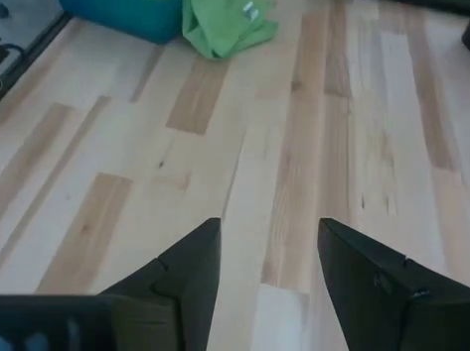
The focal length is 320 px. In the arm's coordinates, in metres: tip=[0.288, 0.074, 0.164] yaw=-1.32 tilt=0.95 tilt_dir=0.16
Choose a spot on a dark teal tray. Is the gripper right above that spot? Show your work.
Dark teal tray: pixel (119, 14)
Where the gripper would land: (225, 320)
Error right in the picture ≈ -0.151 m
Error up in the picture ≈ 0.364 m
Picture right, in the arm's axes = (cos(yaw), sin(yaw)) = (cos(-1.32), sin(-1.32)) = (0.248, -0.969)
Picture up, in the arm's axes = (-sin(yaw), cos(yaw)) = (0.969, 0.248)
Move = error right × picture right + error up × picture up = -0.151 × (0.248, -0.969) + 0.364 × (0.969, 0.248) = (0.315, 0.237) m
New position = tip + move = (0.288, 0.074) + (0.315, 0.237) = (0.603, 0.311) m
Length of the move = √(0.315² + 0.237²) = 0.394 m
Lined up (within 0.02 m)? 0.394 ≥ 0.02, so no
